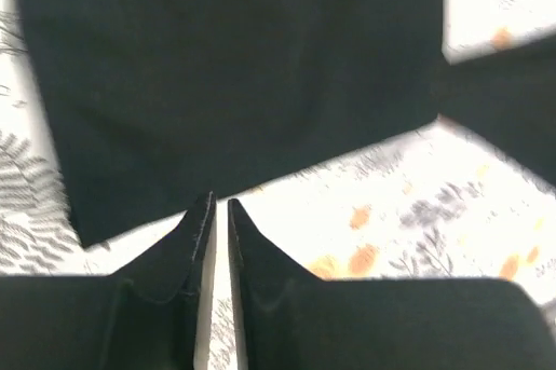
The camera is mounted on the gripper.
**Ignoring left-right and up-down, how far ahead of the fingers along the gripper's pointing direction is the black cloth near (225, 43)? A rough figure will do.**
Still 9 centimeters.

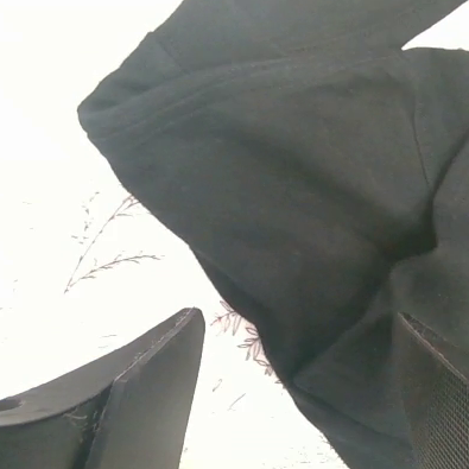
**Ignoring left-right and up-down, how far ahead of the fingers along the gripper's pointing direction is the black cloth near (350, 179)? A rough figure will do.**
Still 3 centimeters.

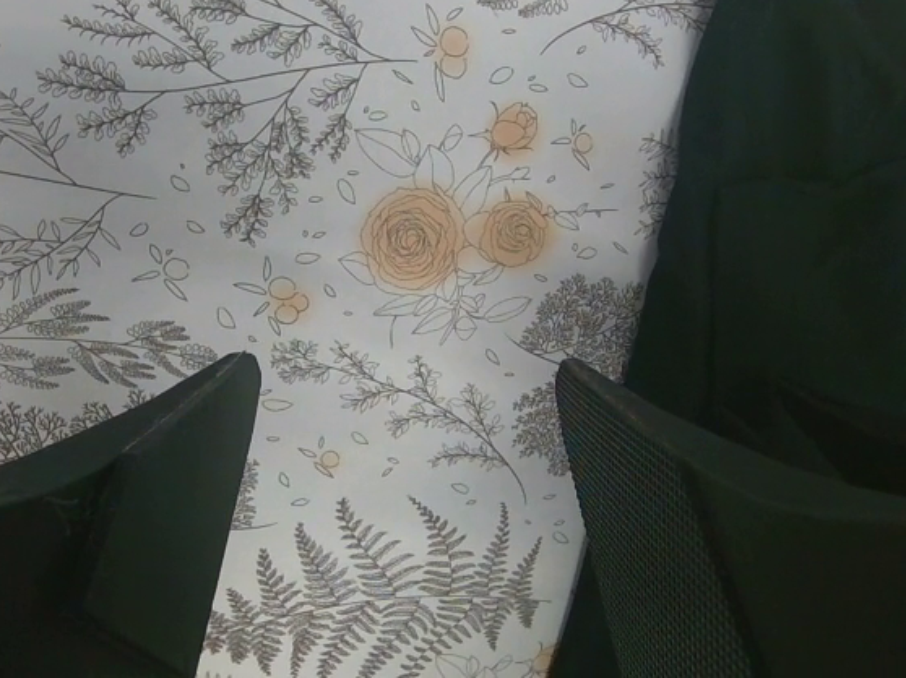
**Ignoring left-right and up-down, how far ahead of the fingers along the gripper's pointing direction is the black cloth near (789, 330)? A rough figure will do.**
Still 9 centimeters.

